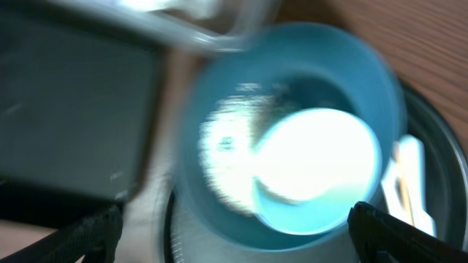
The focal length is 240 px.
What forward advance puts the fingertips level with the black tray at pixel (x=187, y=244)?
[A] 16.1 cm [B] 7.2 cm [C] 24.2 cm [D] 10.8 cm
[D]
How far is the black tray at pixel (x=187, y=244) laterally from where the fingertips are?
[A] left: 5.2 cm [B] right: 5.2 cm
[A]
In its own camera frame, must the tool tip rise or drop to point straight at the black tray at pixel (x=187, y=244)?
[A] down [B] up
[A]
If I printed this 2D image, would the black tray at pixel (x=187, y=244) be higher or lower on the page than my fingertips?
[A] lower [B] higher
[A]
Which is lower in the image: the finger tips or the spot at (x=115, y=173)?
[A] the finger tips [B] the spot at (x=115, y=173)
[A]
